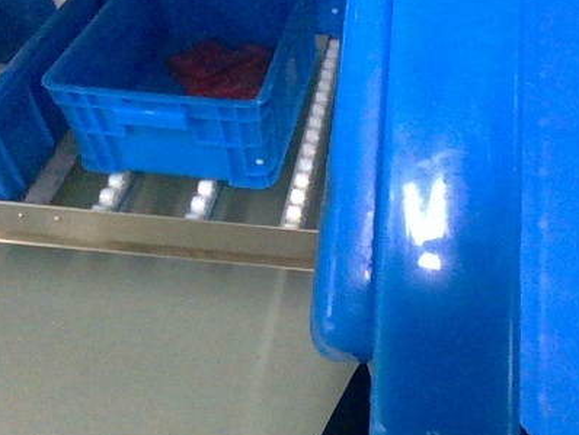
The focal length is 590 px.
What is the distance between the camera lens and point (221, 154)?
2.933 feet

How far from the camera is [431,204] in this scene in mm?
65

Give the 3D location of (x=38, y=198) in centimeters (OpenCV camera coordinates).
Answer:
(-40.6, -3.0, 101.0)

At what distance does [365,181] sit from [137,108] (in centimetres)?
78.1

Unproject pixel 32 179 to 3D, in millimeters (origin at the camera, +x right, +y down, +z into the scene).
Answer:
(-395, -58, 963)

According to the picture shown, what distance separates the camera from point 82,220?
0.98m

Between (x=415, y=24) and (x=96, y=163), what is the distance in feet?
3.09

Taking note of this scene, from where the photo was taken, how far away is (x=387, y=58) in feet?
0.23

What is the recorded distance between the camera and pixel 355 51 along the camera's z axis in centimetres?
7.2

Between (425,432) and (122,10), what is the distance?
3.137ft

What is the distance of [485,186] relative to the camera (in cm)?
6.4

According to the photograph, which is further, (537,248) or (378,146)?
(537,248)

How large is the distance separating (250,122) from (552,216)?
0.62 meters

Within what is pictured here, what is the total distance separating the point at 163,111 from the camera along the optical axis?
0.81m

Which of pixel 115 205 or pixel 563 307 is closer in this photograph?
pixel 563 307

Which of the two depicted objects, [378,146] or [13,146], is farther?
[13,146]

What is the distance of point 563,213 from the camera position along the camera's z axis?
21.3cm
